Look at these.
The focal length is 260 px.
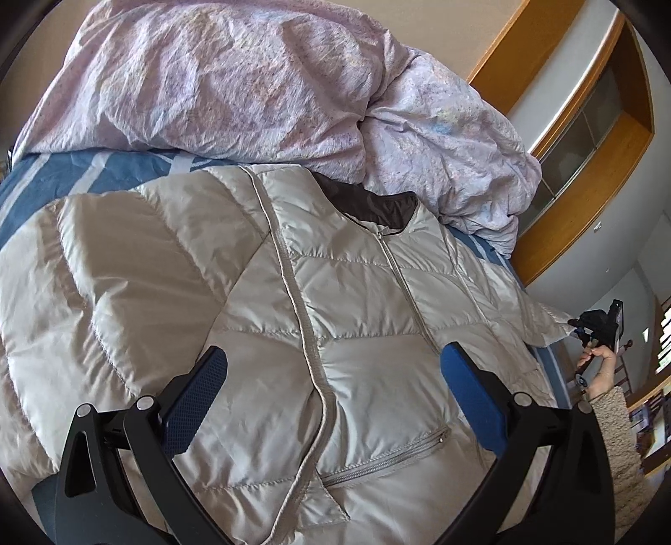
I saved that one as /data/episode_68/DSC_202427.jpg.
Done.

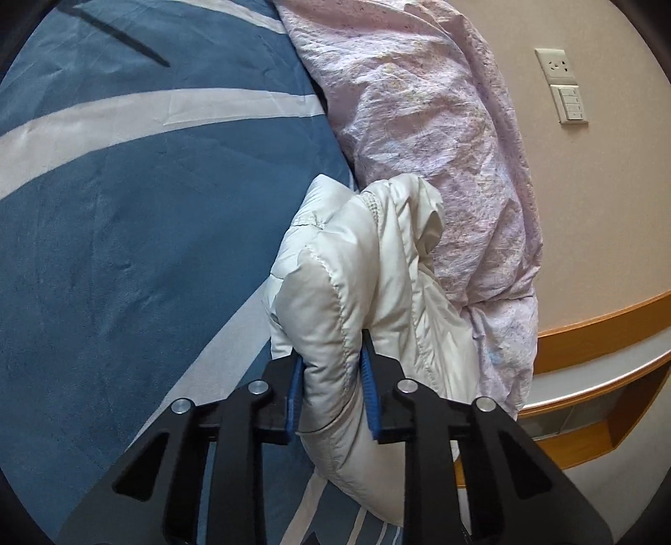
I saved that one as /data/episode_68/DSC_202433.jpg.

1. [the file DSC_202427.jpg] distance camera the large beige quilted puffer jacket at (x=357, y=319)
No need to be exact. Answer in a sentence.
It's 218 millimetres away.
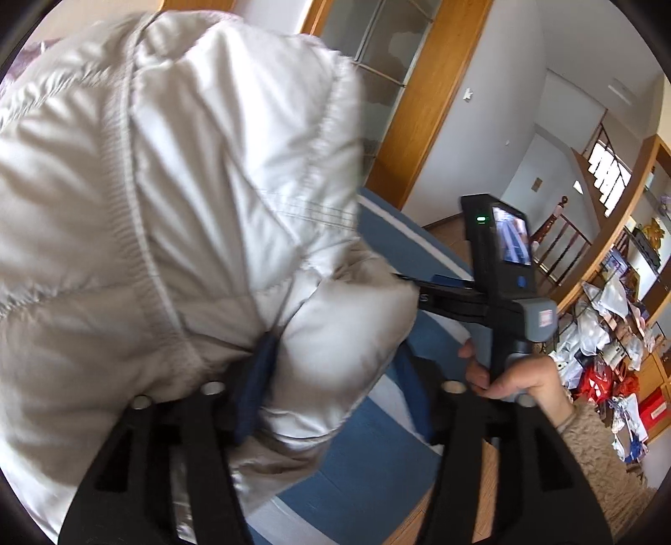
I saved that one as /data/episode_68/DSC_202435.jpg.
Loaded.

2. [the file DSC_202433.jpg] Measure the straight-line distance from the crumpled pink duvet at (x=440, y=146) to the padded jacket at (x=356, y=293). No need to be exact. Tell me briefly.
Best guess: 261 millimetres.
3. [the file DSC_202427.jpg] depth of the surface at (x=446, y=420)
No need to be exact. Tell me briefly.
Depth: 174 millimetres.
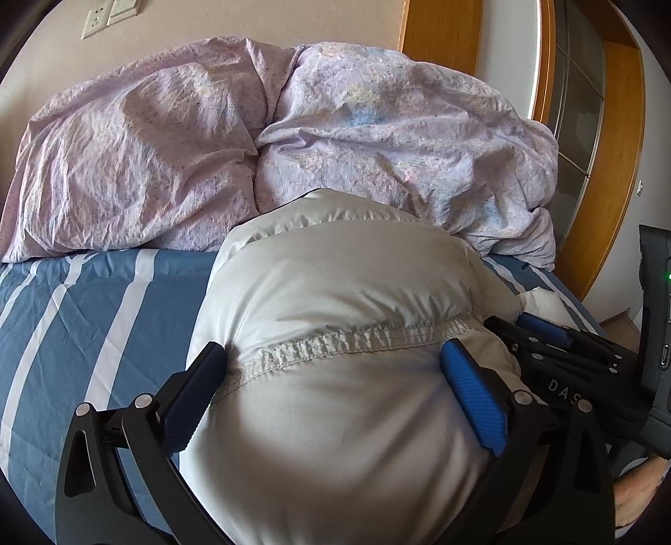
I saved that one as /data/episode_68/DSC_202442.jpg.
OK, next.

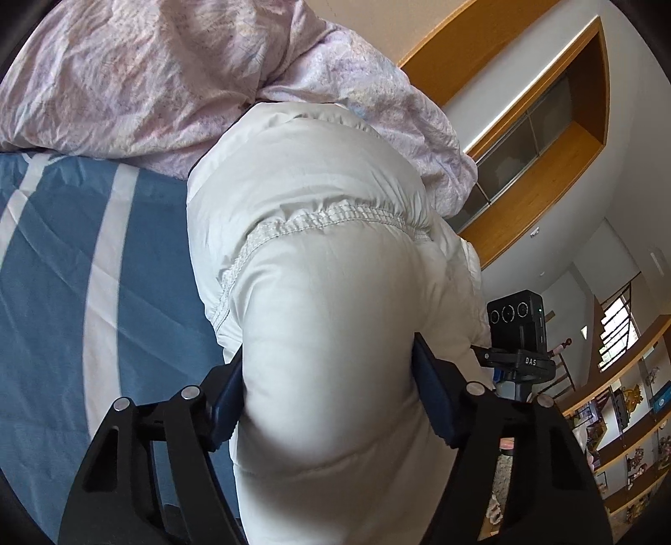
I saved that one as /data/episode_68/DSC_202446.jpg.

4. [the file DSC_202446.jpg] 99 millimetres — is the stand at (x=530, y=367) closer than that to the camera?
no
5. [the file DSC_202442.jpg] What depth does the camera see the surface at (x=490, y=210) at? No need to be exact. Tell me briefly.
About 343 millimetres from the camera.
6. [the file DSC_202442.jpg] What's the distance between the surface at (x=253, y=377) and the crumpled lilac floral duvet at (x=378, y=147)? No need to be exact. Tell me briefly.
Roughly 295 millimetres in a straight line.
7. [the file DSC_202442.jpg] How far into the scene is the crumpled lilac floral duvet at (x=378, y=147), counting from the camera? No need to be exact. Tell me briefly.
Looks like 294 millimetres.
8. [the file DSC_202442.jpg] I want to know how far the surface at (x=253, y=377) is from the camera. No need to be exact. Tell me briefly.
Depth: 93 millimetres.
